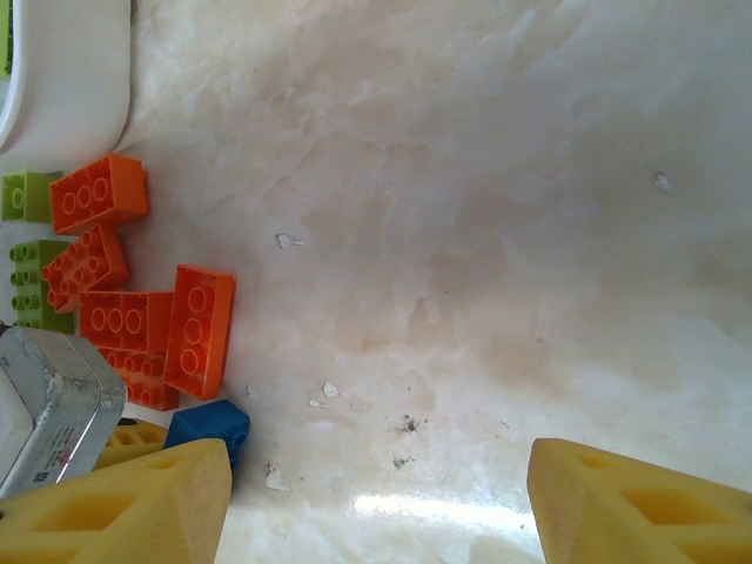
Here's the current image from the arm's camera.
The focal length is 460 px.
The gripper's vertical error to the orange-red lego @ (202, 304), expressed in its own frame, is 3.9 cm down.
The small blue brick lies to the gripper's left.
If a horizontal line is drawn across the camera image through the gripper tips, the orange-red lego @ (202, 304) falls above it.
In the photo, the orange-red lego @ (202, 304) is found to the left of the gripper.
